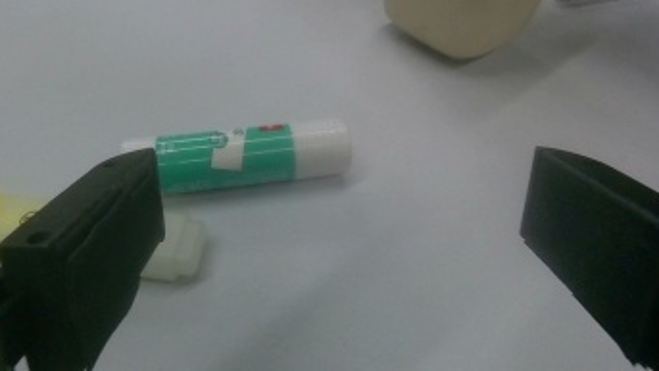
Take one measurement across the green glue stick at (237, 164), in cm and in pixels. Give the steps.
Real span ≈ 2.4 cm
Endpoints: (234, 130), (240, 185)
Span in the image = √((240 - 234)² + (185 - 130)²) = 55 px
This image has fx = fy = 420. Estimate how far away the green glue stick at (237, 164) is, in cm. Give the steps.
Depth = focal length · real span / span in the image = 420 · 2.4 / 55 = 18.3 cm
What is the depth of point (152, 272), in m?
0.15
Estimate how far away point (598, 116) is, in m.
0.24
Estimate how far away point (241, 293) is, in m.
0.16
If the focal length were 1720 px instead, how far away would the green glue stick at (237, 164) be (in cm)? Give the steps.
Depth = focal length · real span / span in the image = 1720 · 2.4 / 55 = 75.1 cm
